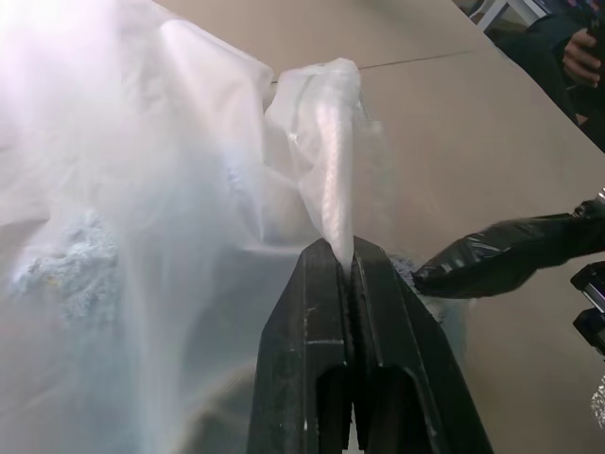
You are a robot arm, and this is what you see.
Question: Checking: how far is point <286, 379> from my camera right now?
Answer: 5.6 centimetres

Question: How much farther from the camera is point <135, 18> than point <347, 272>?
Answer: 13.0 centimetres

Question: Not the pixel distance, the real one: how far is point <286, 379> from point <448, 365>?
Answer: 2.6 centimetres

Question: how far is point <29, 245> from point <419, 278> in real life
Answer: 14.2 centimetres

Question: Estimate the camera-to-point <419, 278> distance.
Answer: 13.7 centimetres

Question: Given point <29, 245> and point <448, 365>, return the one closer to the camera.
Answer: point <448, 365>

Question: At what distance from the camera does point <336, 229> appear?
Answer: 8.2 centimetres

